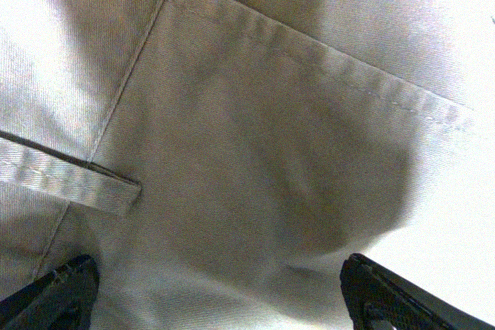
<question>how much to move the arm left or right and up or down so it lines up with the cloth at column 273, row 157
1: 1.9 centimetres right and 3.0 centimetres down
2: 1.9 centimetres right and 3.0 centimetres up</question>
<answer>2</answer>
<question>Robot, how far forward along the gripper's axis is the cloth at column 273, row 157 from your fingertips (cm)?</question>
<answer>2.1 centimetres</answer>
